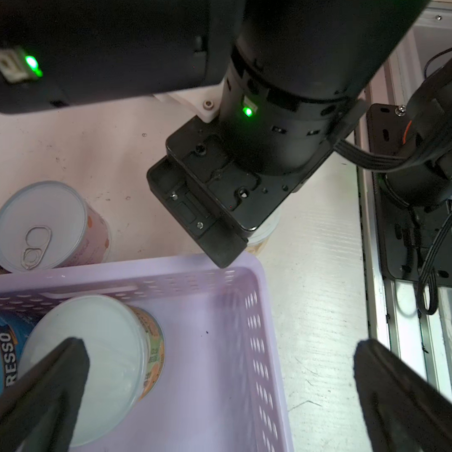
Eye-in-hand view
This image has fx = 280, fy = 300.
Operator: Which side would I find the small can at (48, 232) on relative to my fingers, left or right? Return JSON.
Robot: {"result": "left"}
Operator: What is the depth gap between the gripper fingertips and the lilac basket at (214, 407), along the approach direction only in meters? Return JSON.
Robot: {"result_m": 0.071}
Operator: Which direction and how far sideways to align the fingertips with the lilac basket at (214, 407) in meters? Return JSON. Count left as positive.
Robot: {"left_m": 0.004}
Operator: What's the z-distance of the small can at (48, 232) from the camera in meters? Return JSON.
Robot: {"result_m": 0.227}
